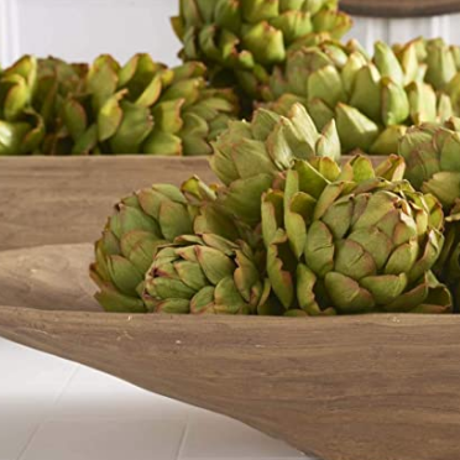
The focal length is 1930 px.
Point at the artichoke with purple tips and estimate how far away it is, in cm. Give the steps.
Pixel: (351, 241)
Edges: (262, 214), (445, 288)
Apparent span = √((445 - 262)² + (288 - 214)²) = 197 px
Physical span ≈ 11.0 cm
Distance = focal length · physical span / apparent span = 1930 · 11.0 / 197 = 107.8 cm
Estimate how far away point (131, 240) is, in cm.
113.9
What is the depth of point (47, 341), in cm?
105.5
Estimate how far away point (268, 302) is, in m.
1.091
